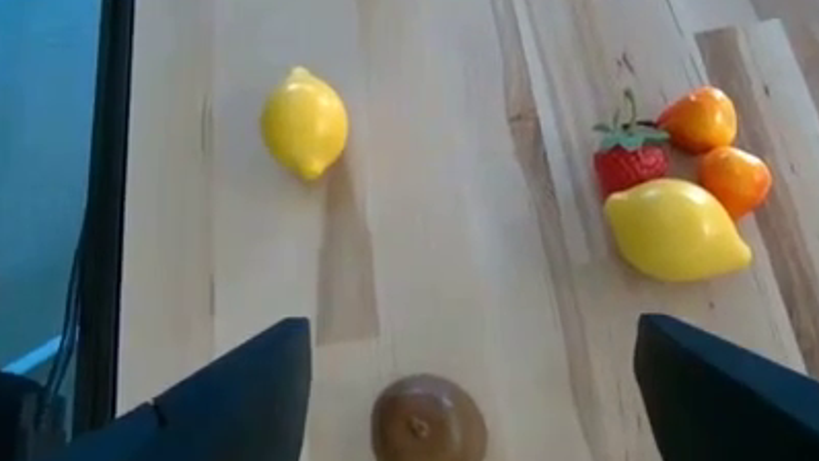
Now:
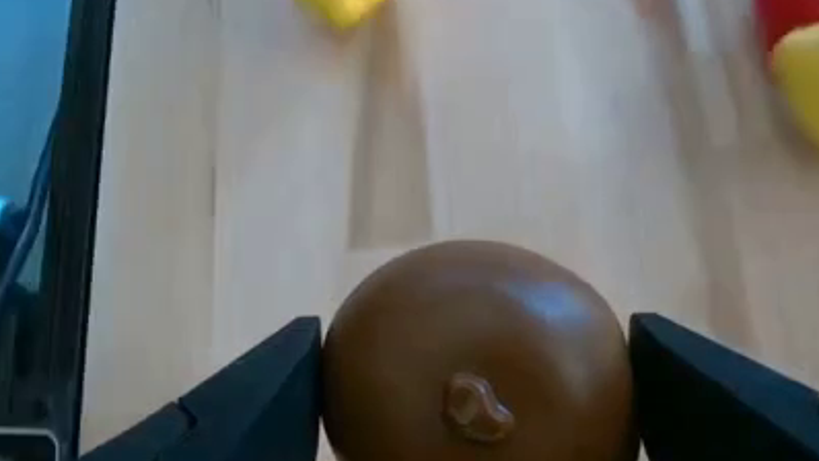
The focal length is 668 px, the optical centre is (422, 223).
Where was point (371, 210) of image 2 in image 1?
[333, 312]
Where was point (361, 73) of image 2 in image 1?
[323, 207]
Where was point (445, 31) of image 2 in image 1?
[385, 177]
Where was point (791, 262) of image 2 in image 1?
[622, 346]
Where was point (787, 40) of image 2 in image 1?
[611, 199]
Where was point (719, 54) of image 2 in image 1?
[575, 198]
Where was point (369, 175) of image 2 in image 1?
[331, 286]
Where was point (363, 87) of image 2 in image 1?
[325, 218]
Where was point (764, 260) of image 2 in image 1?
[604, 345]
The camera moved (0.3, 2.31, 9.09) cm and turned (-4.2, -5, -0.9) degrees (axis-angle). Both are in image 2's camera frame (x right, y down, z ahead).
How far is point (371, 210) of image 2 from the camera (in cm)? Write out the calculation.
Match in image 1: (333, 312)
Lens distortion: small
Corrected for the turn = (333, 312) rotated by (4.2, 5, 0.9) degrees = (391, 261)
Disparity in y = 261 - 210 = 51 px
Pixels from centre = 261 - 223 = 38 px
Depth = (focal length * move down - pixels from centre * move ahead) / disparity = (668 * 2.31 - 38 * 9.09) / 51 = (1543.08 - 345.42) / 51 = 1197.66 / 51 = 23.5 cm
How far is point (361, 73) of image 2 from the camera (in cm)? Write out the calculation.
Match in image 1: (323, 207)
Lens distortion: small
Corrected for the turn = (323, 207) rotated by (4.2, 5, 0.9) degrees = (382, 157)
Disparity in y = 157 - 73 = 84 px
Pixels from centre = 157 - 223 = -66 px
Depth = (focal length * move down - pixels from centre * move ahead) / disparity = (668 * 2.31 - (-66) * 9.09) / 84 = (1543.08 - (-599.94)) / 84 = 2143.02 / 84 = 25.5 cm
